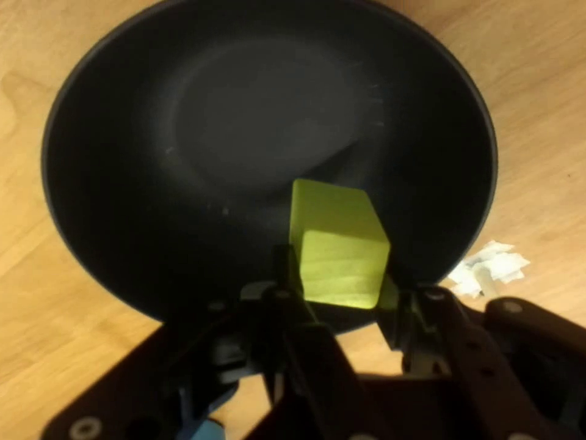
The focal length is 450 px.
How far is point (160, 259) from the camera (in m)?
0.233
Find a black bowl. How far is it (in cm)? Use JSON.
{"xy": [234, 95], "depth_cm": 21.1}
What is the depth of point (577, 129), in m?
0.220
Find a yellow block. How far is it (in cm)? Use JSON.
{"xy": [340, 242], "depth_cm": 14.3}
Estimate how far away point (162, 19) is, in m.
0.141
